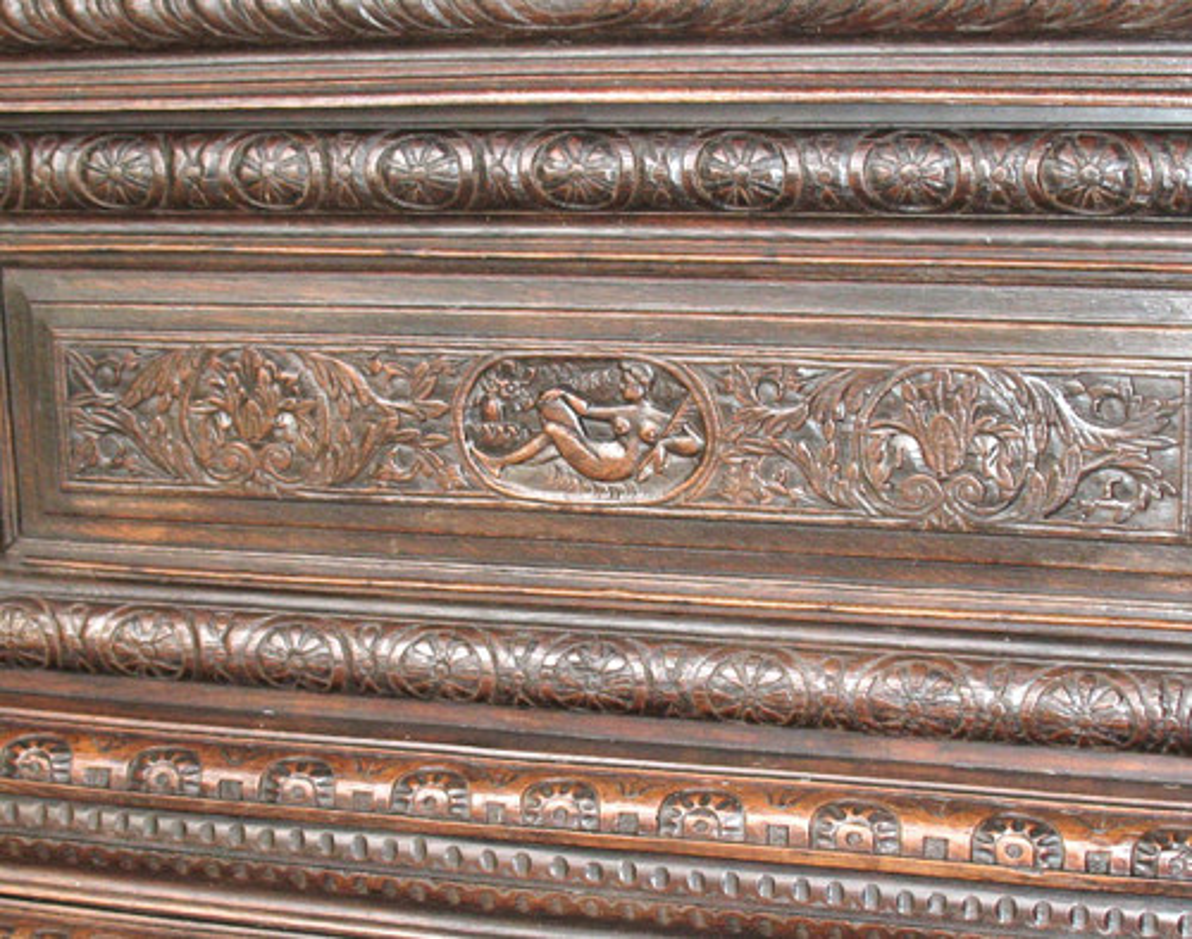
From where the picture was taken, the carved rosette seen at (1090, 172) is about 107.1 centimeters away.
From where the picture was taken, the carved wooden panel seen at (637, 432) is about 116.1 centimeters away.
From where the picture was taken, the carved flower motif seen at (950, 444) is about 112.8 centimeters away.
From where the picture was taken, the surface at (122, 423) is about 121.4 centimeters away.
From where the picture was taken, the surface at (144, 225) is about 118.2 centimeters away.
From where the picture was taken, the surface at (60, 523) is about 123.2 centimeters away.
